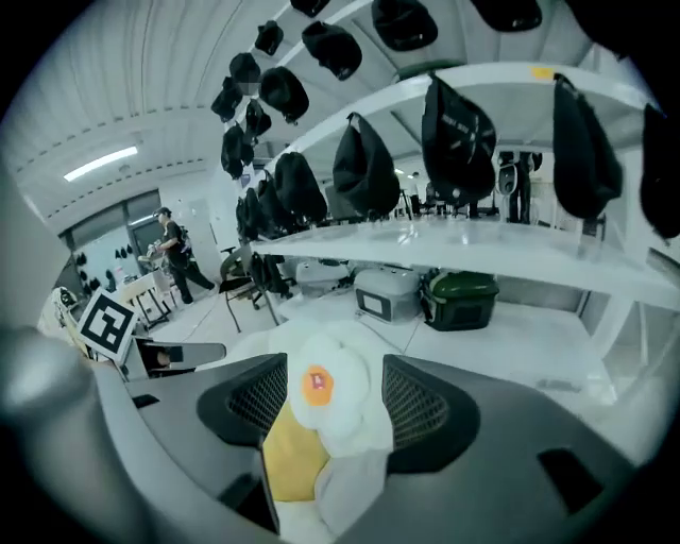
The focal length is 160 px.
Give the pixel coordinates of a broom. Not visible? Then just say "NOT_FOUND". NOT_FOUND
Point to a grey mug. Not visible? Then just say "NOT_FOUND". NOT_FOUND
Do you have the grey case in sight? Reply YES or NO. YES
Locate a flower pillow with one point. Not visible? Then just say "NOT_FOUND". 330,398
